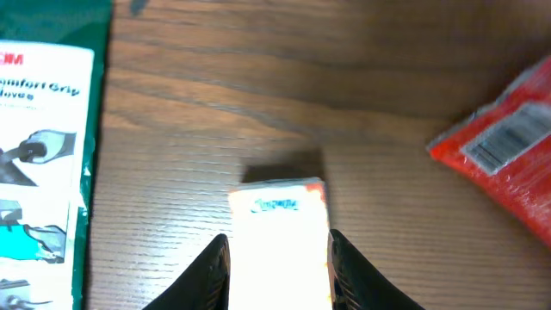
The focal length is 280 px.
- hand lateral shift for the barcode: 13.1 centimetres to the right
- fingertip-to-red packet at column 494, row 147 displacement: 12.5 centimetres to the right, then 0.9 centimetres up, then 7.3 centimetres forward
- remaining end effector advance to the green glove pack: 11.5 centimetres
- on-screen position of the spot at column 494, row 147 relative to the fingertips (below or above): above
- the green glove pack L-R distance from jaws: 13.6 centimetres to the left
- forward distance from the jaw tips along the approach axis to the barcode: 7.2 centimetres
